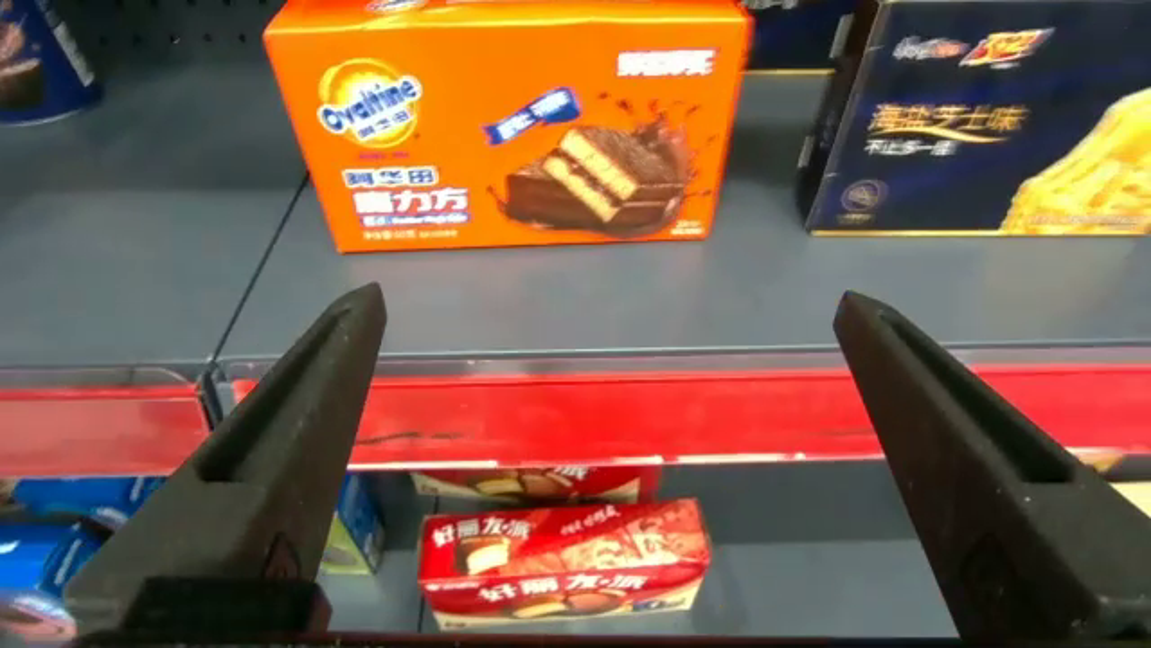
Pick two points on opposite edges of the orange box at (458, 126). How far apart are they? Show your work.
Physical size ≈ 17.1 cm
Edge pixels: (294, 126), (729, 126)
Size in pixels = 729 − 294 = 435 px
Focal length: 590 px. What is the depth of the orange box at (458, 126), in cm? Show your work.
Depth = focal length × physical size / size in pixels = 590 × 17.1 / 435 = 23.2 cm
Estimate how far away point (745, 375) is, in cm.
23.0
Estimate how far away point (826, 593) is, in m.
0.555
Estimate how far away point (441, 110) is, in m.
0.227
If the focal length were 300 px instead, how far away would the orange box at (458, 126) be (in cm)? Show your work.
Depth = focal length × physical size / size in pixels = 300 × 17.1 / 435 = 11.8 cm
